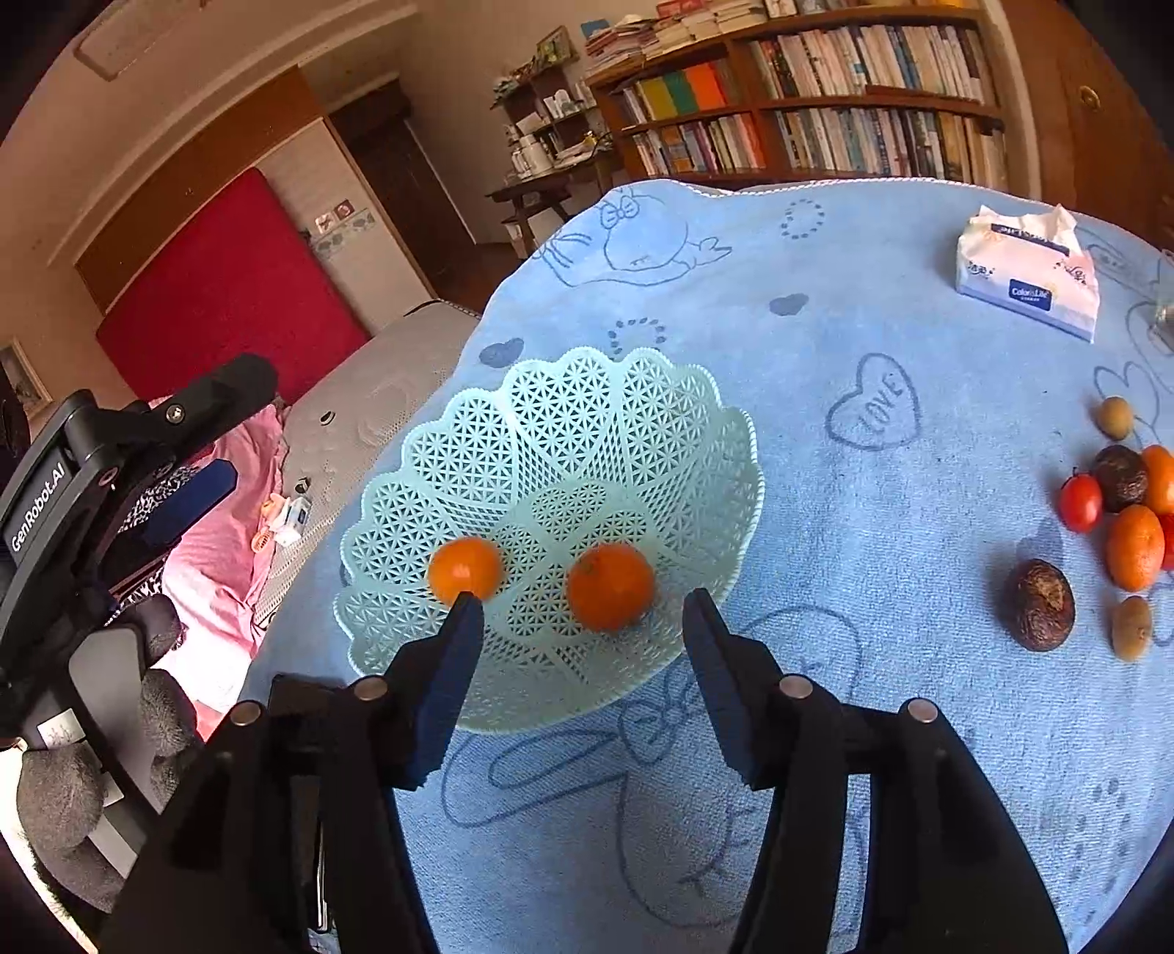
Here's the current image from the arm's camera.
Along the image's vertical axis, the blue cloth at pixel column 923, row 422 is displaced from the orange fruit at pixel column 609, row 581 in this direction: up.
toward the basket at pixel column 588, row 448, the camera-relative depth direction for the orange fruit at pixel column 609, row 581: farther
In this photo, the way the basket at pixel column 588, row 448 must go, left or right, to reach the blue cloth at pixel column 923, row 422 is right.
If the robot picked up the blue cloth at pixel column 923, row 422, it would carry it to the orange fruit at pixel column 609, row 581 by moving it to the left in the frame.
